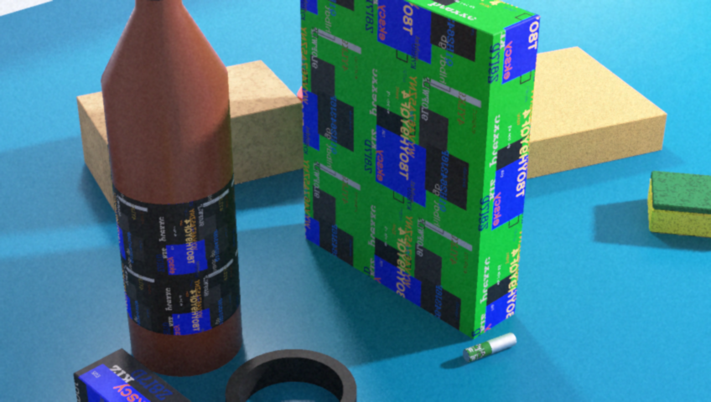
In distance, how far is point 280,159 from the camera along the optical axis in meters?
1.216

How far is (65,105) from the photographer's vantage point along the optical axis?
1.347 metres

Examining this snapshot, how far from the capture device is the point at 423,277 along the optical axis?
1021 millimetres

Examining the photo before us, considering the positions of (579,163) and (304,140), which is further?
(579,163)

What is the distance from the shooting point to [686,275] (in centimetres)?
108.0

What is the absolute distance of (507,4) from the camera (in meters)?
0.910

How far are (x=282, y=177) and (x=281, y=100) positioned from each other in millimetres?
75

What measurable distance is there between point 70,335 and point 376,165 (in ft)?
0.917

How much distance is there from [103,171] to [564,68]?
495 millimetres

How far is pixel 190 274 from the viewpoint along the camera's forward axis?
91.6 centimetres

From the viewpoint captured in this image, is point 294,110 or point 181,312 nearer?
point 181,312

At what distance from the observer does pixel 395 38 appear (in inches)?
37.05

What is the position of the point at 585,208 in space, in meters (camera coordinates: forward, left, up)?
(1.172, -0.213, -0.007)

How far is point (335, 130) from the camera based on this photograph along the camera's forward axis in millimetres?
1036

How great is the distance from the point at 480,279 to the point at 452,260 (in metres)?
0.027

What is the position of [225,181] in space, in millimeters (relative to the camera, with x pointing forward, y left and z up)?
(904, 93, 14)

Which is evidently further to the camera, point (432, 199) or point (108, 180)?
point (108, 180)
